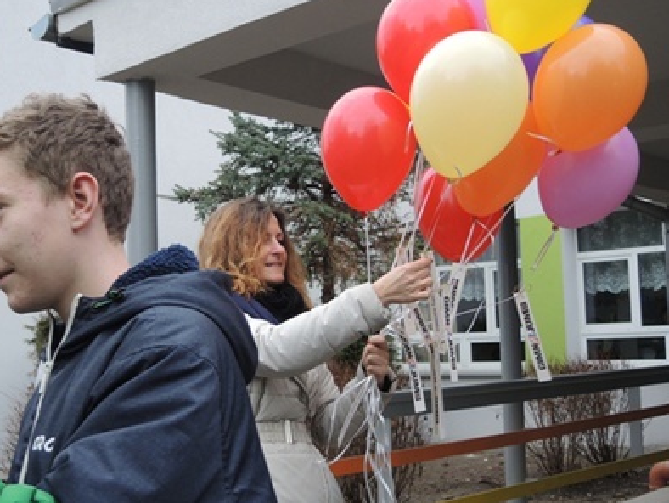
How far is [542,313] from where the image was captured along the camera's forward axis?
47.0ft

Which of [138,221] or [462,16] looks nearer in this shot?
[462,16]

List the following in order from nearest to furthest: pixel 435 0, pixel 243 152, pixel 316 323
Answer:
pixel 316 323 < pixel 435 0 < pixel 243 152

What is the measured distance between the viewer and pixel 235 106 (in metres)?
5.34

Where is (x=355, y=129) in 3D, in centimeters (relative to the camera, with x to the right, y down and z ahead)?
(7, -42, 309)

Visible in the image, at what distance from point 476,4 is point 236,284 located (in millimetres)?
1276

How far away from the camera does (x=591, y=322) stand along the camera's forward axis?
14.2 meters

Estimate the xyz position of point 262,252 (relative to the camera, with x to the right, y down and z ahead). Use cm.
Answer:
(-23, 0, 284)

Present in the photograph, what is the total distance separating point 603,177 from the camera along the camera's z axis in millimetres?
3264

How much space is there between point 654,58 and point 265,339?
4427 millimetres

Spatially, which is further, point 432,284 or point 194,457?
point 432,284

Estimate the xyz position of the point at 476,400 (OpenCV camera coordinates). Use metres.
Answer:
(0.84, 0.89, 5.42)

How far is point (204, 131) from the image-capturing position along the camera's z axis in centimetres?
1290

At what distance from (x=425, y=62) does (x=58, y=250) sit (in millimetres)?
1730

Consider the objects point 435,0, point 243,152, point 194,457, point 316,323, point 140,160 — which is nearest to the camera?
point 194,457

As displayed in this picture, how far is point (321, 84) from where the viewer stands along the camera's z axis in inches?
222

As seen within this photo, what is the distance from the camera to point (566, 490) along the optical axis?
32.7 feet

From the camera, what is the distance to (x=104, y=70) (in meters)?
4.70

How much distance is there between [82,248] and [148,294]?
16cm

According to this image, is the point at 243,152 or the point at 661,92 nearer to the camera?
the point at 661,92

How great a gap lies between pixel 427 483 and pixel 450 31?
783 cm

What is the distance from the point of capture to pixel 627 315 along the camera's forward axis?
45.5 feet

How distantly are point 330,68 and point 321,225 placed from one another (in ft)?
10.5
